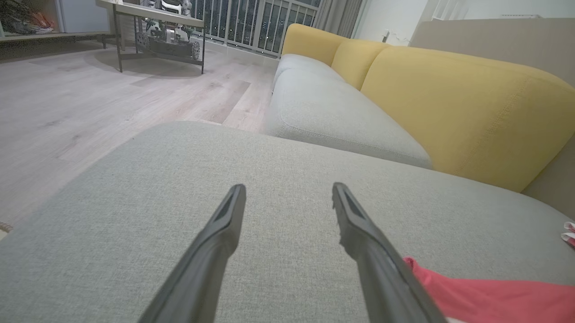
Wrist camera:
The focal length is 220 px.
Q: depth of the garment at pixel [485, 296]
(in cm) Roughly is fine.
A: Estimated at 21 cm.
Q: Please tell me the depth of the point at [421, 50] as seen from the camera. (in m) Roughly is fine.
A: About 1.09 m.
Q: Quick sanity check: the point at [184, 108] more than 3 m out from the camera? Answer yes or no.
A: No.
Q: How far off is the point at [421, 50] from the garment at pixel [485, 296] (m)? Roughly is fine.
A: It comes to 1.21 m.
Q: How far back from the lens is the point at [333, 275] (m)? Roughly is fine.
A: 0.22 m or so.
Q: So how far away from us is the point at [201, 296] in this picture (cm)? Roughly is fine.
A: Its depth is about 6 cm.
